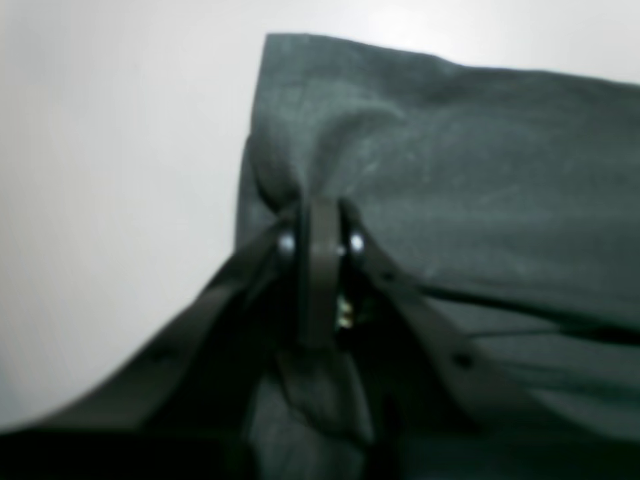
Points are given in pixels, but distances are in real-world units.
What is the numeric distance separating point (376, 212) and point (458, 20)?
8.8 cm

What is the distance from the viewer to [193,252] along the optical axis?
15.2cm

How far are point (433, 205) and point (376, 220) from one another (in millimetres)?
22

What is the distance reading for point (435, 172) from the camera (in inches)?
5.43

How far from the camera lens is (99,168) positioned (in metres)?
0.157

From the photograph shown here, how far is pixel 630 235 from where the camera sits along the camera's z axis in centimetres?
13.4

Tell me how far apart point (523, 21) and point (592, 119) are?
48 mm

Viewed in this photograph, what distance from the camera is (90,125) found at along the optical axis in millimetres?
158

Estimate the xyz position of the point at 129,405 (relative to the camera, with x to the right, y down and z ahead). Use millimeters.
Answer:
(-27, 23, 50)

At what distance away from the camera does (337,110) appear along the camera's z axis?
13.6 cm

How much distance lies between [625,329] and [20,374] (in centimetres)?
24.6

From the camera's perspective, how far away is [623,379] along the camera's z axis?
0.132 metres

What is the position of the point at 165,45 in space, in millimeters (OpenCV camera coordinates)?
(-68, -85, 157)

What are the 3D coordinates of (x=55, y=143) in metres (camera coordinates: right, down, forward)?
(-0.119, -0.043, 0.159)

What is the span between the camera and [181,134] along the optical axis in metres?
0.155

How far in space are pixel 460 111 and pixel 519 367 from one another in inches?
3.85

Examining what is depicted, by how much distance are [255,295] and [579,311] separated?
4.70 inches

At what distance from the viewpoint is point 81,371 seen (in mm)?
153
